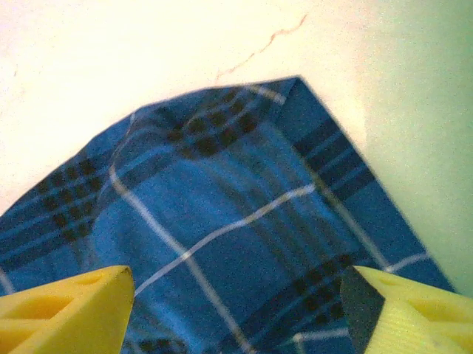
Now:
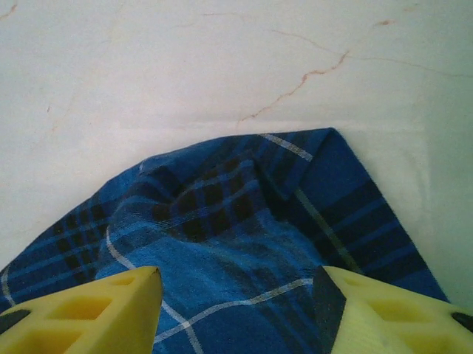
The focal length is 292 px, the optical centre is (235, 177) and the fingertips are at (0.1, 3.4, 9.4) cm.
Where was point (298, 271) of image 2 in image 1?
[285, 185]
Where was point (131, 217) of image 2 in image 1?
[143, 145]
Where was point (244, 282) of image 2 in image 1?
[240, 203]
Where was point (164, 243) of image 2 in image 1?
[172, 170]
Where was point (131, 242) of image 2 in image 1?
[138, 175]
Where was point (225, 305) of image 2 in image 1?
[223, 230]
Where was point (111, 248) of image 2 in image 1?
[118, 184]
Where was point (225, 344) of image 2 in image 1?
[223, 266]
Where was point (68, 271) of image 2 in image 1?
[56, 230]
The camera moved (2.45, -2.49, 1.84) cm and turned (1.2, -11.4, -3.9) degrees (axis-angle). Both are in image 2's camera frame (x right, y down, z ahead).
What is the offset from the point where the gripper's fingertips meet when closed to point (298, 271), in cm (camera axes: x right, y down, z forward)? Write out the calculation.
Match in image 1: (285, 185)
Lens distortion: small
With the camera's turn undone = (285, 185) rotated by (-1.2, 11.4, 3.9) degrees = (347, 197)
Disparity in y = 197 − 271 = -74 px
Pixels from centre = 197 − 177 = 20 px
Depth = (focal length × move down − pixels from centre × move ahead) ÷ disparity = (292 × (-2.49) − 20 × 1.84) ÷ (-74) = (-727.08 − 36.8) ÷ (-74) = -763.88 ÷ (-74) = 10.3 cm
Right of the camera = (x − centre x) × depth ÷ focal length = (298 − 235) × 10.3 ÷ 292 = 2.2 cm
Down from the camera = (y − centre y) × depth ÷ focal length = (271 − 177) × 10.3 ÷ 292 = 3.3 cm
Offset = (right, down, depth) − fingertips = (2.2, 3.3, 10.3) − (0.1, 3.4, 9.4) = (2.1, -0.1, 0.9) cm
Between the fingers? maybe
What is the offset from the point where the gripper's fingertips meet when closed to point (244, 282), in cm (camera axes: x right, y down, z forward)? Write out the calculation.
Match in image 1: (240, 203)
Lens distortion: small
With the camera's turn undone = (240, 203) rotated by (-1.2, 11.4, 3.9) degrees = (297, 212)
Disparity in y = 212 − 282 = -70 px
Pixels from centre = 212 − 177 = 35 px
Depth = (focal length × move down − pixels from centre × move ahead) ÷ disparity = (292 × (-2.49) − 35 × 1.84) ÷ (-70) = (-727.08 − 64.4) ÷ (-70) = -791.48 ÷ (-70) = 11.3 cm
Right of the camera = (x − centre x) × depth ÷ focal length = (244 − 235) × 11.3 ÷ 292 = 0.3 cm
Down from the camera = (y − centre y) × depth ÷ focal length = (282 − 177) × 11.3 ÷ 292 = 4.1 cm
Offset = (right, down, depth) − fingertips = (0.3, 4.1, 11.3) − (0.1, 3.4, 9.4) = (0.2, 0.7, 1.9) cm
Between the fingers? maybe
